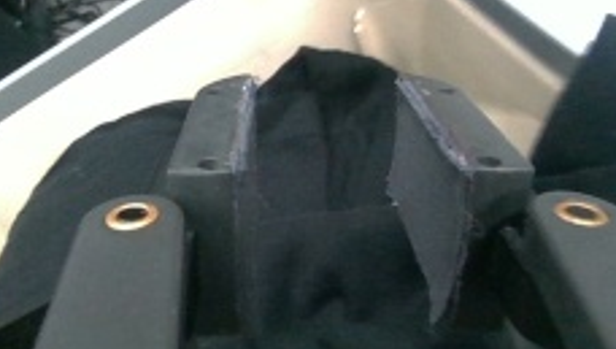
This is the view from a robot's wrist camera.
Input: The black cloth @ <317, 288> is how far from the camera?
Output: Depth: 7.1 in.
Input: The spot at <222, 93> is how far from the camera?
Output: Depth: 4.2 in.
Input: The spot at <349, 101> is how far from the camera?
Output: Depth: 9.2 in.
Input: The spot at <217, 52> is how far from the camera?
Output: Depth: 8.9 in.
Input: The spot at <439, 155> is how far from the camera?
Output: Depth: 3.6 in.
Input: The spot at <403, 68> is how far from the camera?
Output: Depth: 9.0 in.
